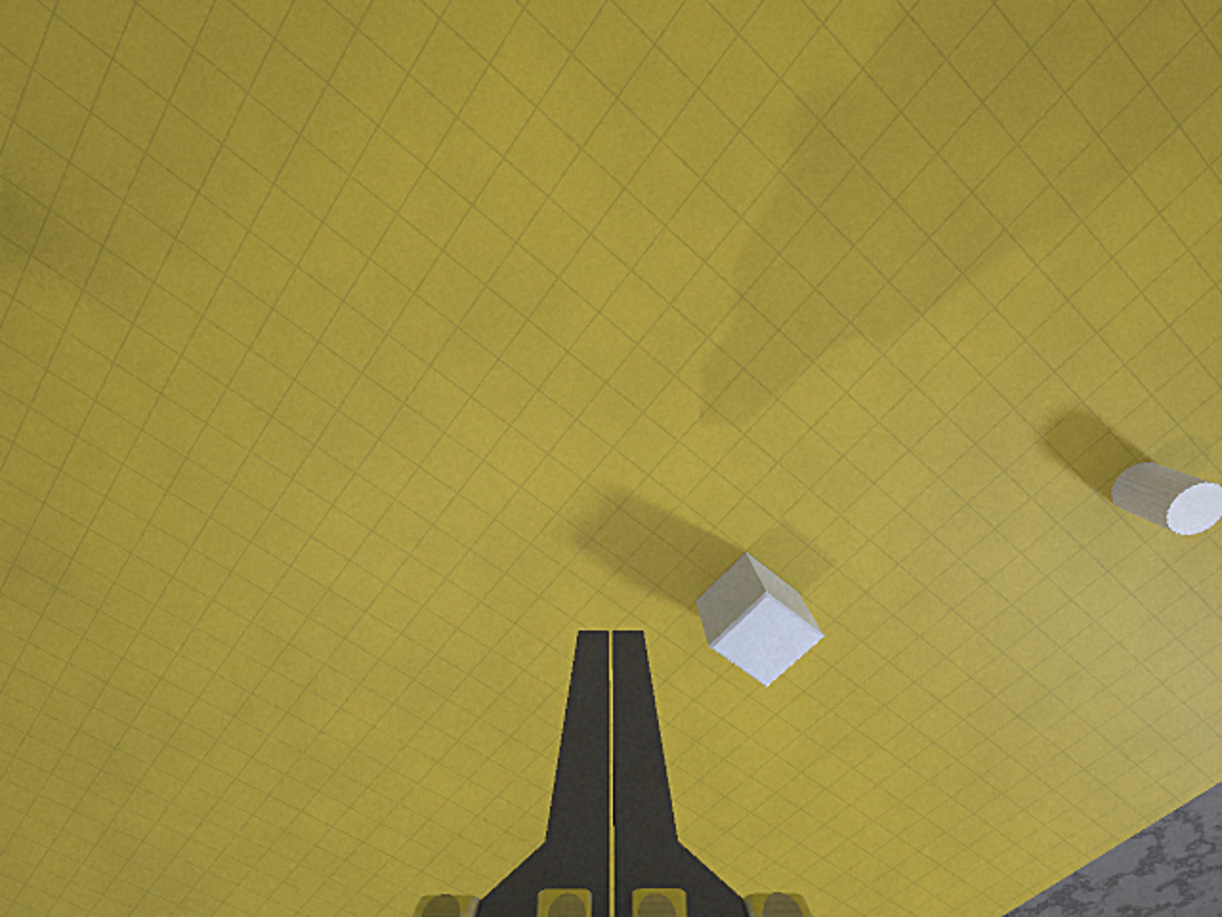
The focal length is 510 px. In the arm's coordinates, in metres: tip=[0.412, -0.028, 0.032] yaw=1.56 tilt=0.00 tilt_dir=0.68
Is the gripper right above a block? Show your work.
Block: pixel (757, 619)
Going straight down, the gripper lands at: (610, 511)
Offset right in the image: about 0.052 m
Offset up in the image: about -0.029 m
Image right, in the arm's axes = (cos(yaw), sin(yaw)) = (cos(1.56), sin(1.56)) = (0.011, 1.000)
Image up, in the arm's axes = (-sin(yaw), cos(yaw)) = (-1.000, 0.011)
Move = offset right * image right + offset up * image up = 0.052 * (0.011, 1.000) + (-0.029) * (-1.000, 0.011) = (0.030, 0.052) m
Target = tip + move = (0.412, -0.028) + (0.030, 0.052) = (0.442, 0.024) m
Length of the move = sqrt(0.030^2 + 0.052^2) = 0.060 m
Lined up (within 0.02 m)? 0.060 >= 0.02, so no
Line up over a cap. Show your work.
Cap: pixel (1169, 497)
Going straight down, the gripper lands at: (610, 511)
Offset right in the image: about 0.196 m
Offset up in the image: about 0.012 m
Image right, in the arm's axes = (cos(yaw), sin(yaw)) = (cos(1.56), sin(1.56)) = (0.011, 1.000)
Image up, in the arm's axes = (-sin(yaw), cos(yaw)) = (-1.000, 0.011)
Move = offset right * image right + offset up * image up = 0.196 * (0.011, 1.000) + 0.012 * (-1.000, 0.011) = (-0.010, 0.196) m
Target = tip + move = (0.412, -0.028) + (-0.010, 0.196) = (0.402, 0.168) m
Length of the move = sqrt((-0.010)^2 + 0.196^2) = 0.196 m
Lined up before the move (within 0.02 m)? 0.196 >= 0.02, so no
